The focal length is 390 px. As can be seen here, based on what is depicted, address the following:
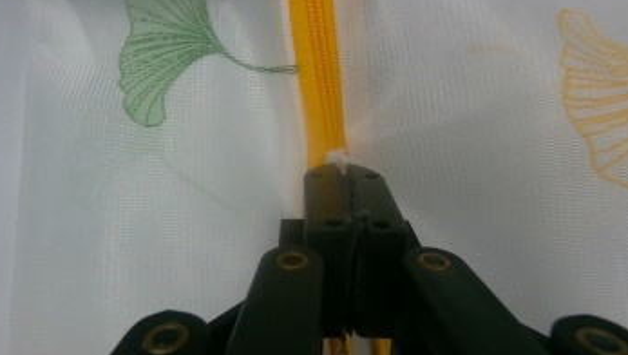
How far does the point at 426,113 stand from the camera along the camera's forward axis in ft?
0.388

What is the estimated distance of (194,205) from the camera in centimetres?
13.7

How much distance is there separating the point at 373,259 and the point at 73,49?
0.127 m

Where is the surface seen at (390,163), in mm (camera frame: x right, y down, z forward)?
(23, -4, 120)

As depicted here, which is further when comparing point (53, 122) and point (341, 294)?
point (53, 122)

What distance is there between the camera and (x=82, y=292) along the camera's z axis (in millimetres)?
135

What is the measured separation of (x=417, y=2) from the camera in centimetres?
11.3

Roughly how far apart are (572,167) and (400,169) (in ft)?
0.206

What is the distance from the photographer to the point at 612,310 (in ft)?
0.440

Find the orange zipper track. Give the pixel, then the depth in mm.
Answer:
(315, 53), 109 mm

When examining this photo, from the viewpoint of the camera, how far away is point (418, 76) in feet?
0.380

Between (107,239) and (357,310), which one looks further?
(107,239)

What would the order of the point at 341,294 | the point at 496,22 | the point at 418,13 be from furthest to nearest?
the point at 496,22
the point at 418,13
the point at 341,294

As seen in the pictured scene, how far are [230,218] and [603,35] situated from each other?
140 mm

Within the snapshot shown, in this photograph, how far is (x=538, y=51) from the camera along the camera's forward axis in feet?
0.450

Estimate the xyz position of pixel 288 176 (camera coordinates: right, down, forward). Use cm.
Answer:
(-0.7, 0.0, 11.3)

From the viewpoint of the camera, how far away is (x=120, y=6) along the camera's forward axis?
0.133 metres
